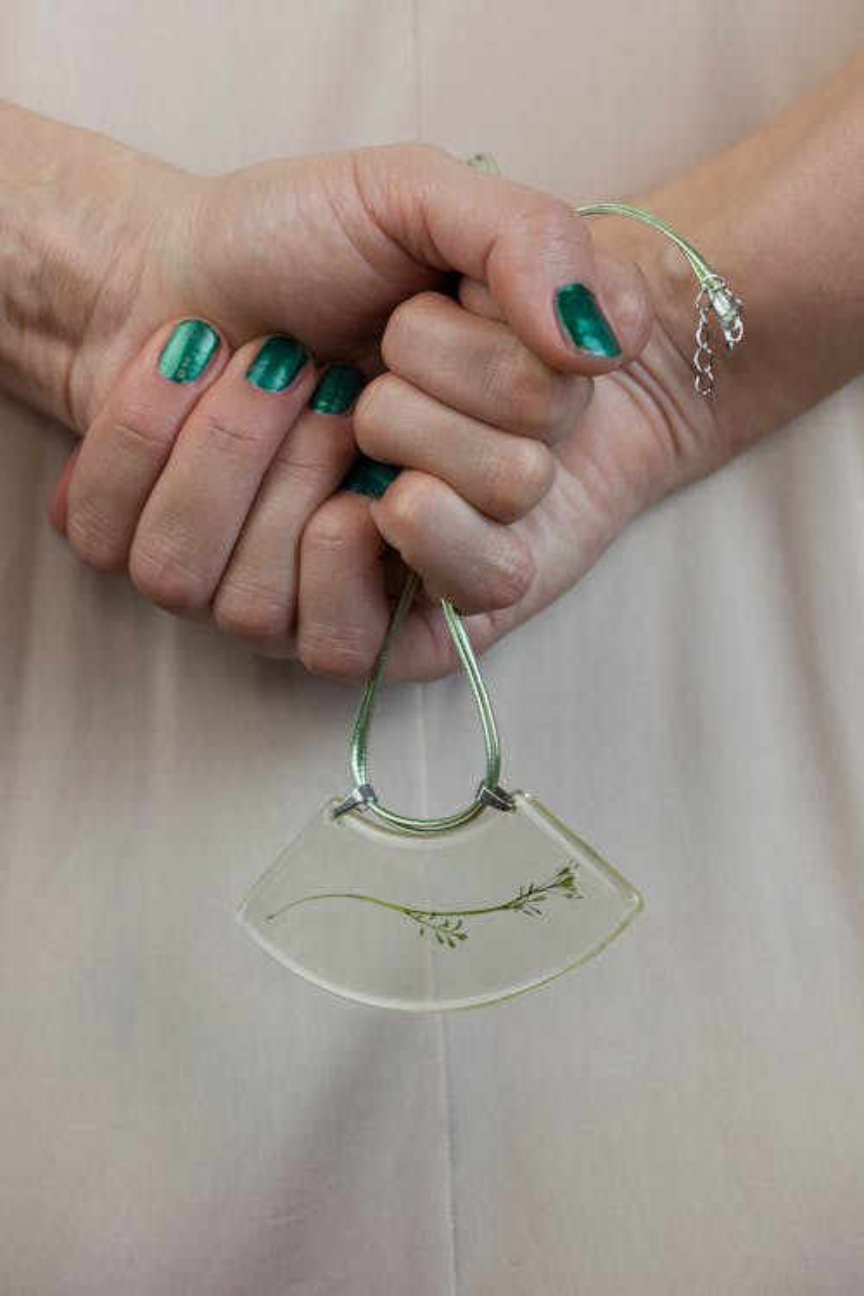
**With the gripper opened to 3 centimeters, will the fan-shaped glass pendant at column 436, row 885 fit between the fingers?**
Nope.

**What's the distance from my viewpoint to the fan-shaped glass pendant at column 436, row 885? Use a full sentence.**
The fan-shaped glass pendant at column 436, row 885 sits 353 millimeters from the camera.

